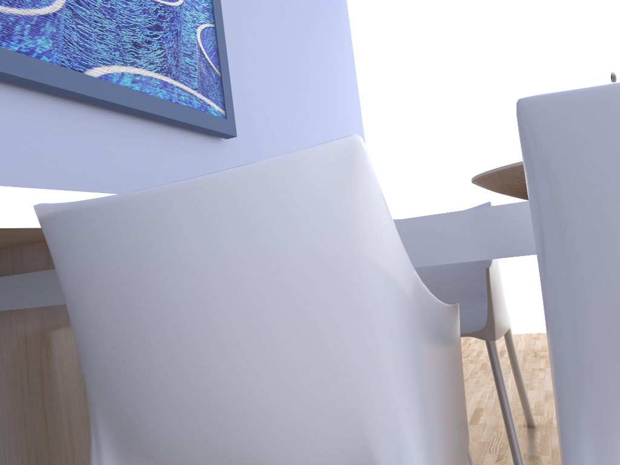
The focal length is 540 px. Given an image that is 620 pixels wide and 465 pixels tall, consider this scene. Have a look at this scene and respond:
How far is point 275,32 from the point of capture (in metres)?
2.79

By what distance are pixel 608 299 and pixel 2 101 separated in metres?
1.38

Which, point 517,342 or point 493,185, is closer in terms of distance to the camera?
point 493,185

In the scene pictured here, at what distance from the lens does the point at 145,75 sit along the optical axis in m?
1.70

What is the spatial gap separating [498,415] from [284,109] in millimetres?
1734

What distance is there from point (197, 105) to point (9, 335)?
42.4 inches

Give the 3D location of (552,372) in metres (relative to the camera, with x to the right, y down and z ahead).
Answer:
(0.23, 0.13, 0.51)

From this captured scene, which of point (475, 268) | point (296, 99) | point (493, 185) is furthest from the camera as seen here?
point (296, 99)

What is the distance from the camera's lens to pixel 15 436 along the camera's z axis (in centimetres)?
114

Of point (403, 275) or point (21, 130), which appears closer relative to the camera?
point (403, 275)

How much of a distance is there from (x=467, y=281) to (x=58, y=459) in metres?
1.35

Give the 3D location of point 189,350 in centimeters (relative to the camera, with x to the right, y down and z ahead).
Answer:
(-12, 12, 54)

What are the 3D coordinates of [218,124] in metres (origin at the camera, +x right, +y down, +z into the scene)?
(-0.35, -0.41, 2.05)

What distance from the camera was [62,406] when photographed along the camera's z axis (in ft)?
3.55

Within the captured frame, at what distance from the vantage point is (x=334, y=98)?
11.4 feet

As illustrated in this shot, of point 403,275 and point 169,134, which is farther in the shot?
point 169,134

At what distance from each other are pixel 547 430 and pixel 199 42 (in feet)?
6.06

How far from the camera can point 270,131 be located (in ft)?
8.50

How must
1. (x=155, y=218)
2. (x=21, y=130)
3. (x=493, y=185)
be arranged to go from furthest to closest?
(x=21, y=130) > (x=493, y=185) > (x=155, y=218)

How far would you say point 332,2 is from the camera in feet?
12.1

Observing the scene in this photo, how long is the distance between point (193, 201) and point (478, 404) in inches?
78.3

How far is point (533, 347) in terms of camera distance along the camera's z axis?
10.1 feet

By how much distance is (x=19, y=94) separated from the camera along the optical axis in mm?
1359
